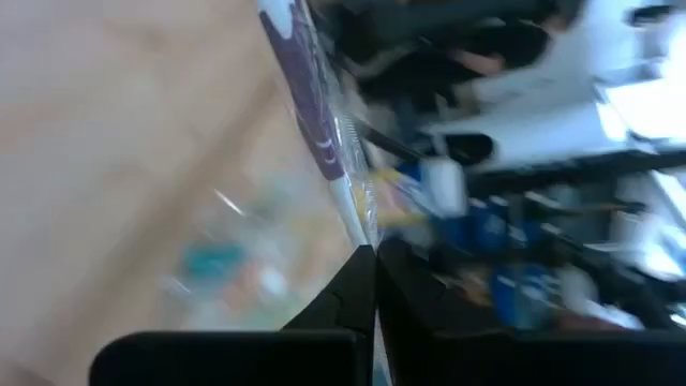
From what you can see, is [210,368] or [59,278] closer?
[210,368]

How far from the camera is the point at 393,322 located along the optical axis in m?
0.080

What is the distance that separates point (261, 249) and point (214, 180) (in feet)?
0.338

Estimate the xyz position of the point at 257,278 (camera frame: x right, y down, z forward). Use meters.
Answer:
(-0.103, 0.096, 0.409)

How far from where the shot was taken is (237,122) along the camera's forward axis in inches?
16.36

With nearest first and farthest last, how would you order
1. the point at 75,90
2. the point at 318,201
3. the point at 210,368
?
the point at 210,368 → the point at 75,90 → the point at 318,201

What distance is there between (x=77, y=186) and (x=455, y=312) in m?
0.283

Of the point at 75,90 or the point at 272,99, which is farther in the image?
the point at 272,99

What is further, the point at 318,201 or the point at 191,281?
the point at 318,201

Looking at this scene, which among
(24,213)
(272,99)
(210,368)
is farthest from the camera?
(272,99)

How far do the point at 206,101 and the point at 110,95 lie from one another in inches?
4.18

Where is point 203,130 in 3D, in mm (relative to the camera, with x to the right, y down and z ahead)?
(-150, -70, 364)

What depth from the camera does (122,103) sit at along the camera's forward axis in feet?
0.942

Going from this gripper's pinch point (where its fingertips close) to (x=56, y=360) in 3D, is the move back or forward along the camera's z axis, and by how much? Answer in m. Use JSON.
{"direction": "forward", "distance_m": 0.113}

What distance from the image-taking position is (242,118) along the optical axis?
0.425 m

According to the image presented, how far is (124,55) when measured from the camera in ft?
0.968

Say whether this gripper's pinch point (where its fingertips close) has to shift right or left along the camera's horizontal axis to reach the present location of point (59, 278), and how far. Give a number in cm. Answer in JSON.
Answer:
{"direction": "left", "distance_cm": 20.2}

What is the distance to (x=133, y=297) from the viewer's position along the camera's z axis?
273mm

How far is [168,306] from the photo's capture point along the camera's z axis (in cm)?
30.0

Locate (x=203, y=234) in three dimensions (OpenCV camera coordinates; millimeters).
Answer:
(-142, 38, 345)

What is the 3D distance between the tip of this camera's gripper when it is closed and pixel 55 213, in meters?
0.241

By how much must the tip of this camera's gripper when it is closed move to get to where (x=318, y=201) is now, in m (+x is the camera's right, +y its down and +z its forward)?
(-0.053, -0.011, 0.459)

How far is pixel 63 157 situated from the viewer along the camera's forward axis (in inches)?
9.54

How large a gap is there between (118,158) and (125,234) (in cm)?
6.2

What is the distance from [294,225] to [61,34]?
32.1cm

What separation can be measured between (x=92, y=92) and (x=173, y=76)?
3.35 inches

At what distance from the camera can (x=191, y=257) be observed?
1.076 feet
